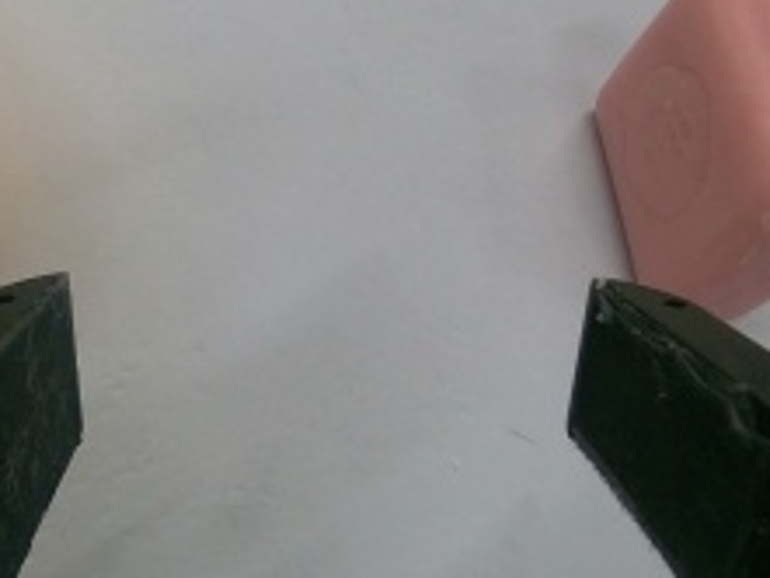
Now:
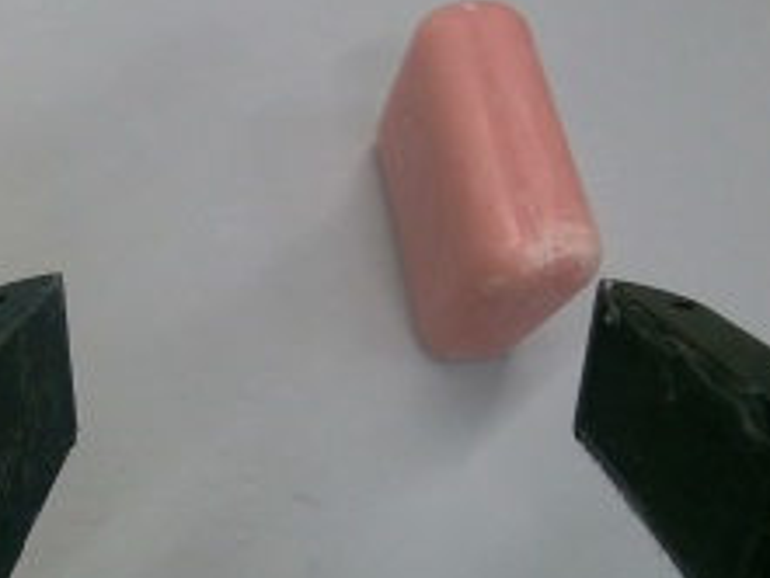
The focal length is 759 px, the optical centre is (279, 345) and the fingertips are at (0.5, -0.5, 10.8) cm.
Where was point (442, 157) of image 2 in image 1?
[715, 97]
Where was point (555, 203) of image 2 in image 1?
out of view
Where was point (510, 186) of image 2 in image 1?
out of view
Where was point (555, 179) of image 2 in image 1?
out of view
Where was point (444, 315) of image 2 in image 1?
[692, 262]
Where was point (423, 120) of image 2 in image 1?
[688, 65]
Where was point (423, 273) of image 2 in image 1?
[662, 223]
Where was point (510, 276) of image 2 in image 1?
out of view
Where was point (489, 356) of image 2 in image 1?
[736, 309]
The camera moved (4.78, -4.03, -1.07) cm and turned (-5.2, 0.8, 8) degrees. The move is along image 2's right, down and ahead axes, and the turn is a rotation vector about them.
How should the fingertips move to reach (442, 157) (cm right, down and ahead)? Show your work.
Same point in image 1: (715, 97)
Lens distortion: small
Without the rotation = (715, 97) rotated by (5.2, -0.8, -8) degrees = (673, -40)
Shift in x = 673 - 442 = 231 px
Pixels from centre = 673 - 279 = 394 px
Depth = (focal length * move right - pixels from centre * move ahead) / shift = (759 * 4.78 - 394 * (-1.07)) / 231 = (3628.02 - (-421.58)) / 231 = 4049.6 / 231 = 17.5 cm
Right of the camera = (x - centre x) * depth / focal length = (442 - 279) * 17.5 / 759 = 3.8 cm
Down from the camera = (y - centre y) * depth / focal length = (157 - 345) * 17.5 / 759 = -4.3 cm
Offset = (right, down, depth) - fingertips = (3.8, -4.3, 17.5) - (0.5, -0.5, 10.8) = (3.3, -3.8, 6.7) cm
If I closed now, would that point be between the fingertips? no
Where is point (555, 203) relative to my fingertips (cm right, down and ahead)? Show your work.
Same point in image 1: out of view, so can't triangulate
Estimated depth ≈ 16.0 cm
Right of the camera = (x - centre x) * depth / focal length = (555 - 279) * 16.0 / 759 = 5.8 cm
Down from the camera = (y - centre y) * depth / focal length = (203 - 345) * 16.0 / 759 = -3.0 cm
Offset = (right, down, depth) - fingertips = (5.8, -3.0, 16.0) - (0.5, -0.5, 10.8) = (5.3, -2.5, 5.2) cm
If I closed now, would that point be between the fingertips? no
